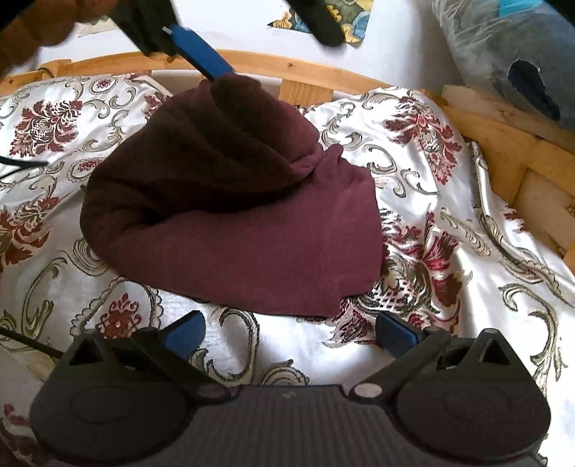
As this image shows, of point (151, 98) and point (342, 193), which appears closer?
point (342, 193)

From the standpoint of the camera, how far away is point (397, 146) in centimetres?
34.6

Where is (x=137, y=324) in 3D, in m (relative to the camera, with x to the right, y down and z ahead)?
(-0.095, 0.047, 0.142)

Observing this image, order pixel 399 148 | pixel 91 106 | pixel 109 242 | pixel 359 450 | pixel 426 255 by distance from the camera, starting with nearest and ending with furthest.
pixel 359 450, pixel 109 242, pixel 426 255, pixel 399 148, pixel 91 106

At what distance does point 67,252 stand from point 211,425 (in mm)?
216

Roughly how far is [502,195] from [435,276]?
0.309m

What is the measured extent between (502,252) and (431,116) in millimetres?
281

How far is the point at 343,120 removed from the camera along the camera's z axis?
42.0 centimetres

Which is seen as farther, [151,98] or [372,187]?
[151,98]

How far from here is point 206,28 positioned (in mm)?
481

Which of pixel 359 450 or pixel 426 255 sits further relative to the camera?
pixel 426 255

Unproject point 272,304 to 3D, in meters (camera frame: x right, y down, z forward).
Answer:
(-0.011, 0.035, 0.169)

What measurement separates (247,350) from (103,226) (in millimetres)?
139

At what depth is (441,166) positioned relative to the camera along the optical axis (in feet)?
1.143

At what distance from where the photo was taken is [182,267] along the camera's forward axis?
0.170 m

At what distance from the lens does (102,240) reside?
16.5 cm

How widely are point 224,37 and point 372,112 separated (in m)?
0.434

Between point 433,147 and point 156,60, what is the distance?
2.079ft

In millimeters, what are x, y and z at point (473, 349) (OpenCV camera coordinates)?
(61, 33, 70)

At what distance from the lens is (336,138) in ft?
1.283

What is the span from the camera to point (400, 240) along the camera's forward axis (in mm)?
214

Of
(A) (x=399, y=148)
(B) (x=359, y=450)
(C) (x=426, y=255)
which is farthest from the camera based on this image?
(A) (x=399, y=148)

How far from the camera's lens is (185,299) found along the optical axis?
167 millimetres
